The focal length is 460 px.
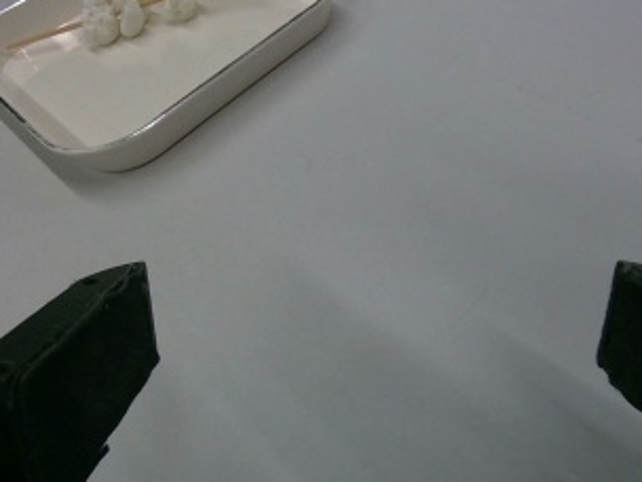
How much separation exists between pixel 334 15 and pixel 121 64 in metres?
0.106

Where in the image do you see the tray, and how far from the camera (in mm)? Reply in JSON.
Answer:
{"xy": [203, 96], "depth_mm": 179}

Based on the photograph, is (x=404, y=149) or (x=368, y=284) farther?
(x=404, y=149)

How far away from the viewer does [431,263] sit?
13.6 cm

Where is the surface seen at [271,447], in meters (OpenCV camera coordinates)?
(-0.012, 0.051, 0.114)

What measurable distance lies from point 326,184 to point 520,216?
6.5 cm

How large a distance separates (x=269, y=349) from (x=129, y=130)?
0.394 ft

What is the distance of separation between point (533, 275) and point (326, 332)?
6.1cm

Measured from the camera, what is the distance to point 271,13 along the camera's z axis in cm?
22.6

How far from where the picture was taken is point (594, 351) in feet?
0.372

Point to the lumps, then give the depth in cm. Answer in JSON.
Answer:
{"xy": [123, 13], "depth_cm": 24.3}

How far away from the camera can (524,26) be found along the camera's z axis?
192 mm

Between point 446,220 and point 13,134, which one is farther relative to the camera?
point 13,134

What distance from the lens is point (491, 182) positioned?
149 mm

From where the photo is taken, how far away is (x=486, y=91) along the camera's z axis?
0.174 m

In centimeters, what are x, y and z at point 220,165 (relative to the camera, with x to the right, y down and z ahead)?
(-3.8, -2.9, 17.6)

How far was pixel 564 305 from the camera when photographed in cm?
12.2

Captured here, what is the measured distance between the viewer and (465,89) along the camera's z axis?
0.176 meters
